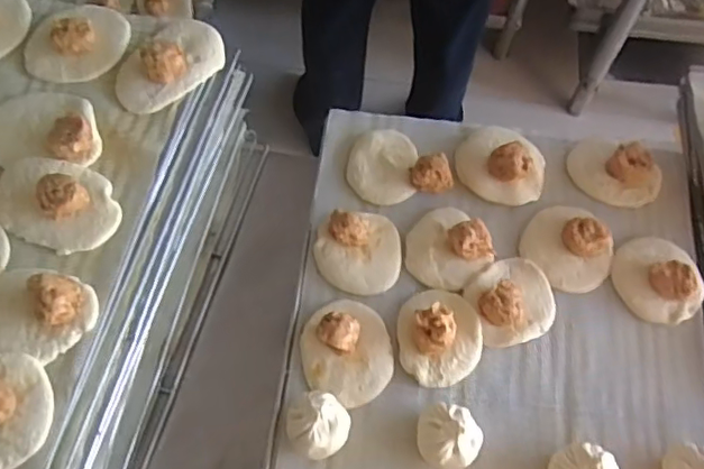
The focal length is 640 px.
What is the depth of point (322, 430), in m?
0.528
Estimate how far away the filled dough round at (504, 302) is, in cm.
61.4
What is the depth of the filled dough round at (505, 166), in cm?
66.7
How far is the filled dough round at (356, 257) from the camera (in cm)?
62.3
